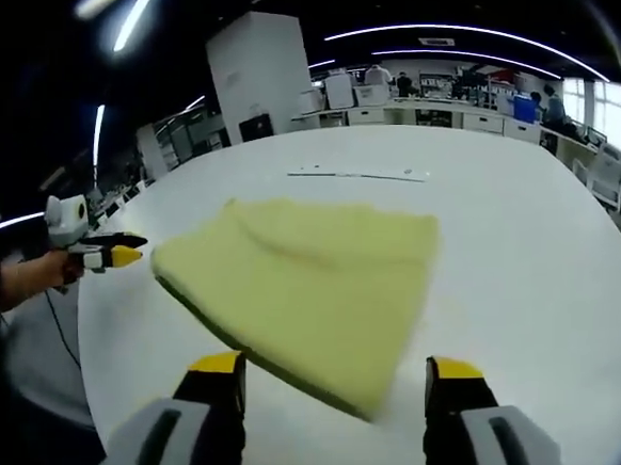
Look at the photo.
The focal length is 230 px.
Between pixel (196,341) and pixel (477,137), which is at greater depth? Looks like pixel (477,137).
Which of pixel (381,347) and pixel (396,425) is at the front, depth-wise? I'd say pixel (396,425).
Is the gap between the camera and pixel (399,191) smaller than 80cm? Yes.
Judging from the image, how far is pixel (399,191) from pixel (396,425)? ~30.4cm
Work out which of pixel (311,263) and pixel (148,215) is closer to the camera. Pixel (311,263) sits closer.
